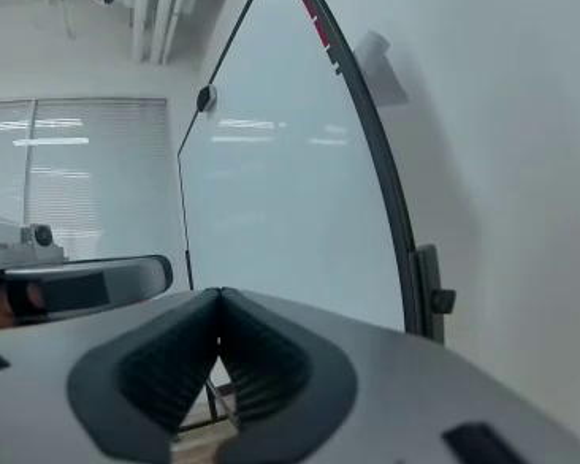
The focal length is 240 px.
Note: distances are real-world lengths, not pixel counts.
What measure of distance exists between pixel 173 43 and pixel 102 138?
1.187m

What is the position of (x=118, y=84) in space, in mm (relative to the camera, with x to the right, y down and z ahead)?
(-1371, -1182, 1365)

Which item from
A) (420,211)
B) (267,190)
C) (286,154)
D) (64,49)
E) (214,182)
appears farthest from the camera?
(64,49)

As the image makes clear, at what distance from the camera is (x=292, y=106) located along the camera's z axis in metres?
0.392

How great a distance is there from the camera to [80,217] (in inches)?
50.23

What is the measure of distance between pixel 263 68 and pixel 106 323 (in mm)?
526

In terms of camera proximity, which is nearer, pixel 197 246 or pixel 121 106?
pixel 197 246

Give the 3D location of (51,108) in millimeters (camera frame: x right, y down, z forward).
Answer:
(-1816, -887, 1080)

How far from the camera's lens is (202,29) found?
159.8cm

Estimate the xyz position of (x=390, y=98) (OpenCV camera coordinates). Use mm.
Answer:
(142, -165, 290)

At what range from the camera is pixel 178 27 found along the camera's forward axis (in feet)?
5.235

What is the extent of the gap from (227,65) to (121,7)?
2309 mm

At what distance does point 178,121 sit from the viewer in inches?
65.08

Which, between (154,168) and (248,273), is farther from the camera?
(154,168)

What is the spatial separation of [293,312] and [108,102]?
2.141 meters

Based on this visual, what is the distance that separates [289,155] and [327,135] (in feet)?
0.334

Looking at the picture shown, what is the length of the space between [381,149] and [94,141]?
1.934m

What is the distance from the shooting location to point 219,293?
10.9cm

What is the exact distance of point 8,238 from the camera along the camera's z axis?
10.4 centimetres

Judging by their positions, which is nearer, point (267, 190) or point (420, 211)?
point (420, 211)

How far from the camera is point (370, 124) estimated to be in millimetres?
281

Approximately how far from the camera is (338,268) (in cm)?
37.8

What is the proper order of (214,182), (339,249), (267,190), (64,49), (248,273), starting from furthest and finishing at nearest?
(64,49)
(214,182)
(248,273)
(267,190)
(339,249)
